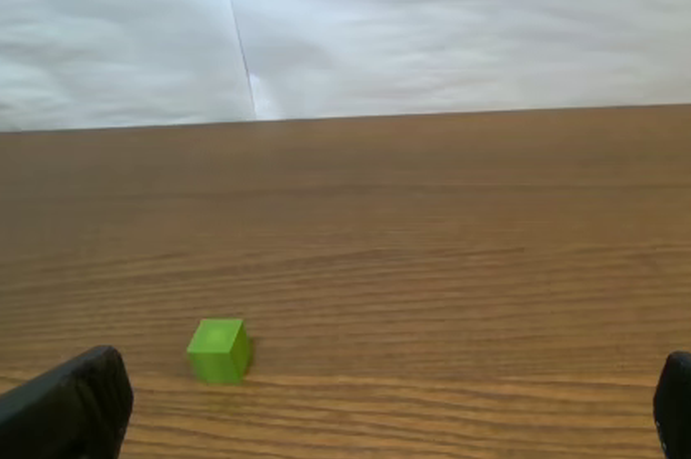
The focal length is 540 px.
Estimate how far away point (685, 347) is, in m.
0.315
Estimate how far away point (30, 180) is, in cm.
56.5
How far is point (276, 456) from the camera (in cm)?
27.4
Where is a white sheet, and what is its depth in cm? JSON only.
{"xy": [48, 17], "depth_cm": 60.9}
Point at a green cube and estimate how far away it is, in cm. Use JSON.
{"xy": [220, 347], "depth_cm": 30.9}
